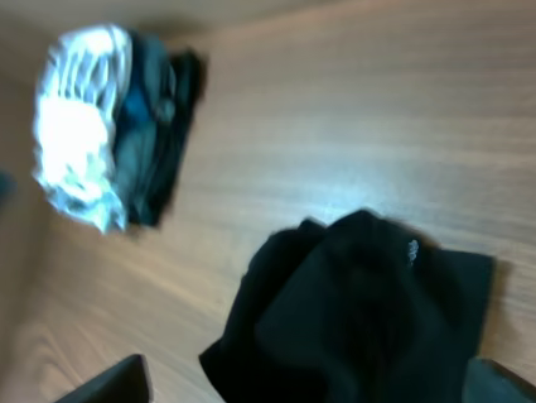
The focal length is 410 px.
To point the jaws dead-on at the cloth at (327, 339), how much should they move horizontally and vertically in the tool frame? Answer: 6 mm right, then 110 mm down.
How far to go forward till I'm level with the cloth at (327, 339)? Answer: 144 mm forward.
